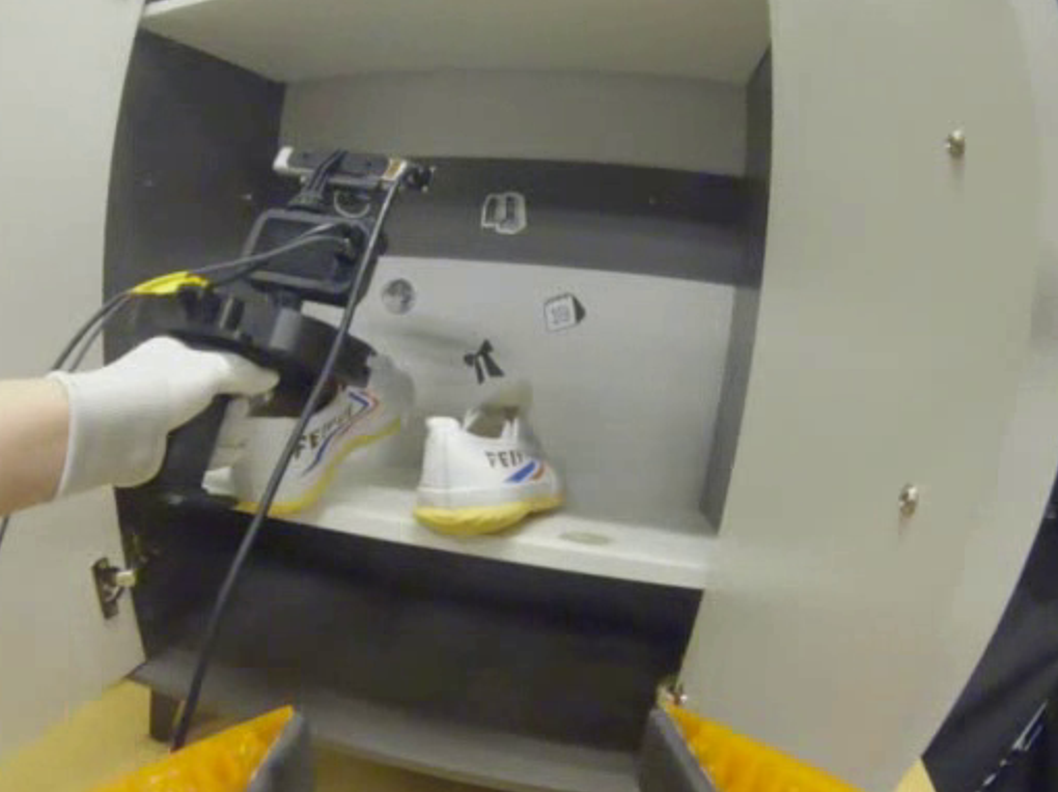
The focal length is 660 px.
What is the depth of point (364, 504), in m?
0.467
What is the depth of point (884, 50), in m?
0.140
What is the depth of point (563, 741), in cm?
49.0
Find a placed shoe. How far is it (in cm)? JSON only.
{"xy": [486, 473], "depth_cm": 41.6}
